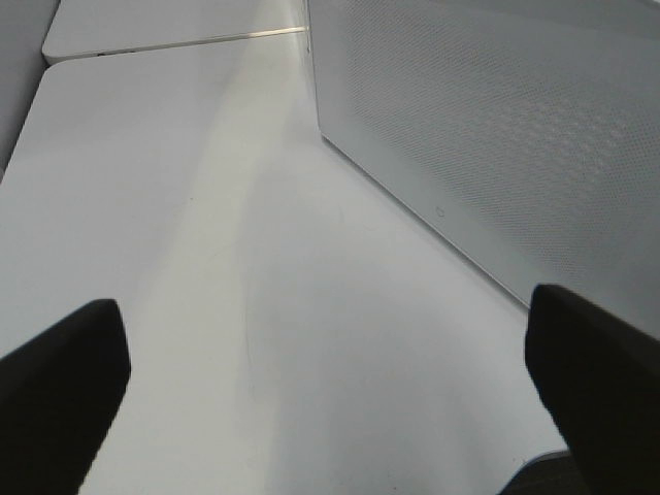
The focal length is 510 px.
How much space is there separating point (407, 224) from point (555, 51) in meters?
0.224

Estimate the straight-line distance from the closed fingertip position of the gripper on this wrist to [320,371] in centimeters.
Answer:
26.9

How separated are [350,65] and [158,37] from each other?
0.410 metres

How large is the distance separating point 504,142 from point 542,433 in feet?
0.633

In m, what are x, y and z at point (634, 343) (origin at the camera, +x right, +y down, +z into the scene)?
(0.053, 0.021, 0.089)

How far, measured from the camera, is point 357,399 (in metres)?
0.363

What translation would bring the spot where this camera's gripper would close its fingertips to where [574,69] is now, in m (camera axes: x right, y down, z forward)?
(0.125, -0.110, 0.140)

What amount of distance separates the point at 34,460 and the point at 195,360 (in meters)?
0.315

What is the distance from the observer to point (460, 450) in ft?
1.104

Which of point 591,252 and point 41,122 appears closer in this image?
point 591,252

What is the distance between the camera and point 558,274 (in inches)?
13.60

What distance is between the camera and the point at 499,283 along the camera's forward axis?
412 millimetres

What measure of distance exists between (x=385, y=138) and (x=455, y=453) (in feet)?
0.828

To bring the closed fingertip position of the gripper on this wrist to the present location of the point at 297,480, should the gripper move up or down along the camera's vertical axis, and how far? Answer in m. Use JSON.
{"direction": "down", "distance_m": 0.133}

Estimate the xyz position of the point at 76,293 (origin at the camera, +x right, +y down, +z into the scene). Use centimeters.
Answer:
(-21.7, 5.9, 44.3)

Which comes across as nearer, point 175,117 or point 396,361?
point 396,361

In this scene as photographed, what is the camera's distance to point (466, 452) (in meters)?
0.335

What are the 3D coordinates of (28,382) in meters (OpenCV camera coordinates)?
(-0.051, 0.027, 0.087)

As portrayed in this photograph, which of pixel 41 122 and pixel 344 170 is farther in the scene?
pixel 41 122

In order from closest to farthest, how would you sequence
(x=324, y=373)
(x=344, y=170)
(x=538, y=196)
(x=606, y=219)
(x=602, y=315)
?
1. (x=602, y=315)
2. (x=606, y=219)
3. (x=538, y=196)
4. (x=324, y=373)
5. (x=344, y=170)

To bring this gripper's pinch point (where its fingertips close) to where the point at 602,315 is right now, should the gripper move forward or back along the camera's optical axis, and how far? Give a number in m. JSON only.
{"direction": "back", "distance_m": 0.020}

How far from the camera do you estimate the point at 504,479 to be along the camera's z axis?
323 mm

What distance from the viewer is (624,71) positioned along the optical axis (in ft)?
0.785

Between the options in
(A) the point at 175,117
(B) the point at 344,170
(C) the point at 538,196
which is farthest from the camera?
(A) the point at 175,117

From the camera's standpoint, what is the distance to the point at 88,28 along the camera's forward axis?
0.761m

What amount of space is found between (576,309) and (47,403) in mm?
102

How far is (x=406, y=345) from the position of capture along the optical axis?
387mm
